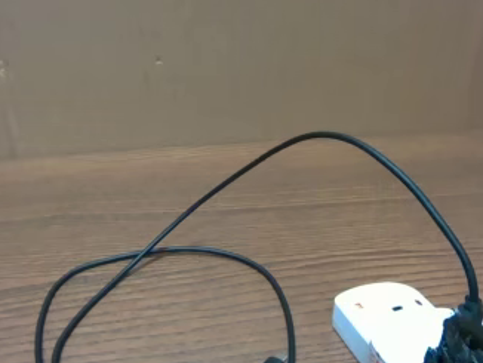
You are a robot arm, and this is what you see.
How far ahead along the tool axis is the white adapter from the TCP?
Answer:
17.4 cm
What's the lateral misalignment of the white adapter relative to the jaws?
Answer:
11.8 cm right
